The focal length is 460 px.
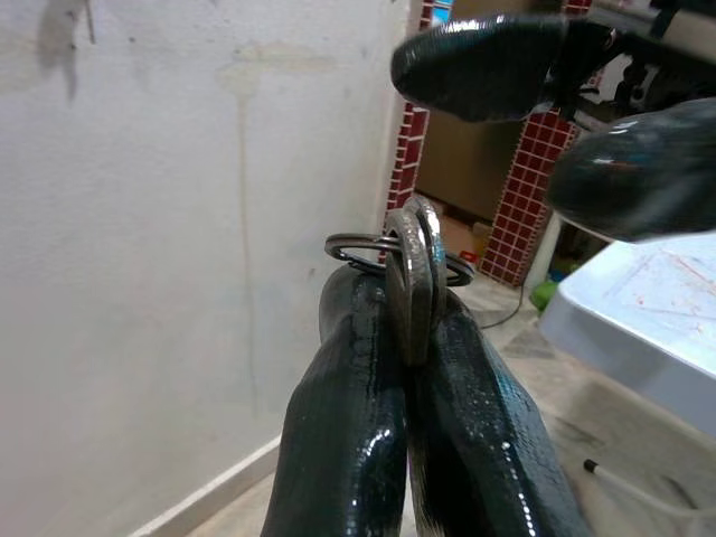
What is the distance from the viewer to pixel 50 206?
44.8 cm

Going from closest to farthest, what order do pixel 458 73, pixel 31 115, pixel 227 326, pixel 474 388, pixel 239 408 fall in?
pixel 474 388, pixel 458 73, pixel 31 115, pixel 227 326, pixel 239 408

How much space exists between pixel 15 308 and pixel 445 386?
548 millimetres

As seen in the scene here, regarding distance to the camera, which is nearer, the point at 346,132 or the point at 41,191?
the point at 41,191

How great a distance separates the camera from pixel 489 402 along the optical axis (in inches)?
2.43

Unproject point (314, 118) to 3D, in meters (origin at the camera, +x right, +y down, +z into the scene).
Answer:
(-0.068, -0.227, 0.657)

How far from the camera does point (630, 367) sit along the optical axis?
344mm

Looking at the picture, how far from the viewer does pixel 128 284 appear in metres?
0.549

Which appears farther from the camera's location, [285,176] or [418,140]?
[418,140]

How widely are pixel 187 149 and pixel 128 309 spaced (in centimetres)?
21.4

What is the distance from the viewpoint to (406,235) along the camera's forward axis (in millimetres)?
73

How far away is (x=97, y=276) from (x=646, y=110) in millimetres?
546

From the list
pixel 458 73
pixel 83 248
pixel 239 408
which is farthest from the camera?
pixel 239 408

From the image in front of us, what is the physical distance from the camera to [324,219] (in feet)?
2.549

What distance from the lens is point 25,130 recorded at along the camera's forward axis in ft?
1.325

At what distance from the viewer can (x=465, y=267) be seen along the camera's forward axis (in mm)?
122

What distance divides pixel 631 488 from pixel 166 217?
121.0cm

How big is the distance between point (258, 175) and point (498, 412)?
608mm

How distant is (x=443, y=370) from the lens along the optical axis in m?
0.066

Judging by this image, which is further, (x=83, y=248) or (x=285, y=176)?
(x=285, y=176)

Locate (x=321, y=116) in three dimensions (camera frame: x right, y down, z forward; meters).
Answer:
(-0.059, -0.231, 0.665)

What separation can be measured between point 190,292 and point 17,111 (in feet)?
0.969

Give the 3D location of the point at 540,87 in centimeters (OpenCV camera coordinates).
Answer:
(5.9, -6.1, 14.8)
